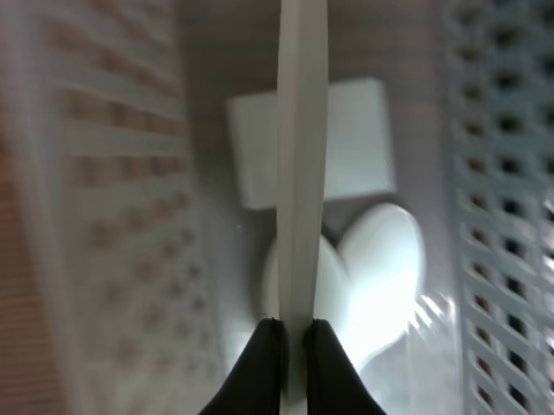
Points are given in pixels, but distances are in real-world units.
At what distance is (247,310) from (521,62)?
135mm

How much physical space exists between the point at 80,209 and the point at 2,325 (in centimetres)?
6.1

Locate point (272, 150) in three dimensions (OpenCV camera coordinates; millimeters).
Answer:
(-2, -23, 153)

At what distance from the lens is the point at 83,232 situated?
0.513 feet

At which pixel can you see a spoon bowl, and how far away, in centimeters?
(386, 266), 15.5 centimeters

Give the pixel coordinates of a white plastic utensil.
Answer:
(301, 174)

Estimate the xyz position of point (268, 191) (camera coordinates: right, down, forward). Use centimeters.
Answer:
(-0.3, -0.6, 15.5)

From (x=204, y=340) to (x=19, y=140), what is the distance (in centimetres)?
11.1

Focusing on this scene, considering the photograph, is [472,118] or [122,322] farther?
[122,322]

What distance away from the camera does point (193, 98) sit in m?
0.150

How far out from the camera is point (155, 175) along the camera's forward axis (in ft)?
0.504

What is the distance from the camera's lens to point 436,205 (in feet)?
0.500

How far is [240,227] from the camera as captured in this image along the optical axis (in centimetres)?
15.7

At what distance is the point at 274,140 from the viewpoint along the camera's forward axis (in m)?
0.152

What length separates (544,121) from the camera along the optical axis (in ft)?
0.347

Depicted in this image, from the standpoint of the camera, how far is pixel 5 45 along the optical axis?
0.480 feet

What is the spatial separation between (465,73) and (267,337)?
0.124m
